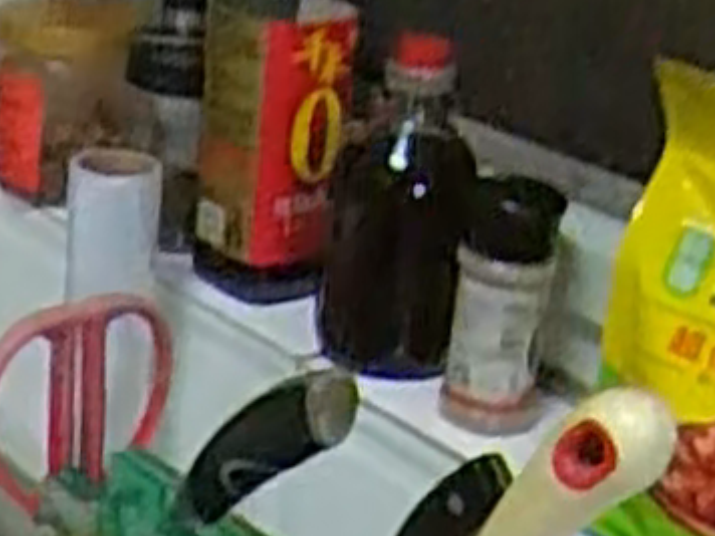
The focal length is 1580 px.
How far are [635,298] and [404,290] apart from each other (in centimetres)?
17.8

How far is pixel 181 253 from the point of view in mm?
791

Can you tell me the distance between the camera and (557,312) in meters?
0.644

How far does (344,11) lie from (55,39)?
197 millimetres

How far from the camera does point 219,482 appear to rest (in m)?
0.610

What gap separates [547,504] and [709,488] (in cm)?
12.8

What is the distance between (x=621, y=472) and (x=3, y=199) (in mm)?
534

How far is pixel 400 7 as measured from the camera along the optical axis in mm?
664

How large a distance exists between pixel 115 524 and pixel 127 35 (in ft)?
0.895

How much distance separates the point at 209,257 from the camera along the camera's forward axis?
2.555 ft

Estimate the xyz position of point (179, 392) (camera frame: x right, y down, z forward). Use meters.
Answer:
(-0.091, 0.064, 0.807)

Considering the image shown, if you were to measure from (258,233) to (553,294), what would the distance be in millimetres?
178

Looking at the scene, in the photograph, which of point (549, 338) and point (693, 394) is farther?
point (549, 338)

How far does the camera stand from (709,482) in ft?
1.823

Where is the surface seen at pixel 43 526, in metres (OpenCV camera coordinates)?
(-0.130, 0.107, 0.645)

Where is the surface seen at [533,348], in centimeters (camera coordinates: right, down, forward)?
(7.0, 3.2, 65.0)

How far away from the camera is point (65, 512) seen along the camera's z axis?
640 mm

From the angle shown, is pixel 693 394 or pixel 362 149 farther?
pixel 362 149

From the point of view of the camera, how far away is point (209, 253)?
2.548 feet

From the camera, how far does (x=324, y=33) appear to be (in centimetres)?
69.2
